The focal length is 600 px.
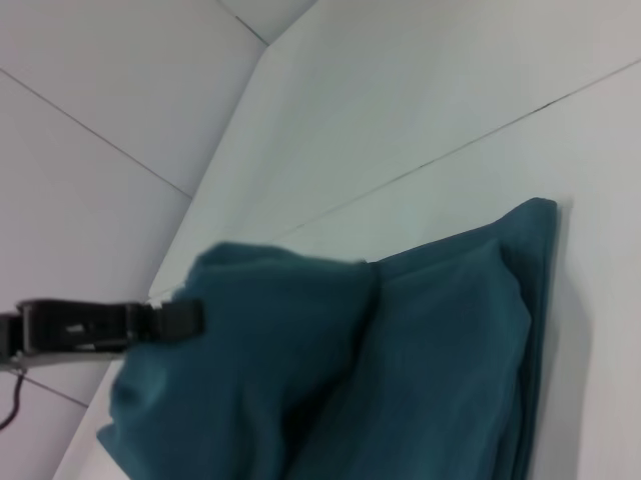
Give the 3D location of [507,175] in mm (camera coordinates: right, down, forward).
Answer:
(121, -45, 409)

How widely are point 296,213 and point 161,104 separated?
1.682 feet

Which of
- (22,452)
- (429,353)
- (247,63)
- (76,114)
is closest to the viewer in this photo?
(429,353)

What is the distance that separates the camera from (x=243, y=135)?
1.008 metres

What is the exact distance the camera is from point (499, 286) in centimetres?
35.8

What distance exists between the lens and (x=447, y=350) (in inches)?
14.14

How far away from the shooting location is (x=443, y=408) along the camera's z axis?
1.107 ft

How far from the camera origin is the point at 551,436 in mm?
281

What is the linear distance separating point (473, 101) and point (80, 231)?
66.0 cm

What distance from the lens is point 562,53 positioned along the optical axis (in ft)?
1.432

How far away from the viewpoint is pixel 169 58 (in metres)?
1.074

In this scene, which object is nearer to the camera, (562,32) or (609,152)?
(609,152)

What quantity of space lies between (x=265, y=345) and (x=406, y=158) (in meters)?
0.242

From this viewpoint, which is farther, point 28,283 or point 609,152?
point 28,283

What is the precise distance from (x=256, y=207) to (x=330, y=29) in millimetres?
357

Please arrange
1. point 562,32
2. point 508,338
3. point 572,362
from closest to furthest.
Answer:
point 572,362 → point 508,338 → point 562,32

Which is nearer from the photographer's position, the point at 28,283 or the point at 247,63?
the point at 28,283

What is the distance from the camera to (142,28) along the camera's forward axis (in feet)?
3.443

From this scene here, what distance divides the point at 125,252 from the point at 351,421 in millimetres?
676

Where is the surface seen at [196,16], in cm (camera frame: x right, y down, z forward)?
(-23.8, -41.6, 112.2)

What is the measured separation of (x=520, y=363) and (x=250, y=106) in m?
0.859

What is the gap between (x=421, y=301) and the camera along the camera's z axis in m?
0.400

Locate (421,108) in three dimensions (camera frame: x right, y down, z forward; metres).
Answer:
(0.087, -0.124, 0.562)
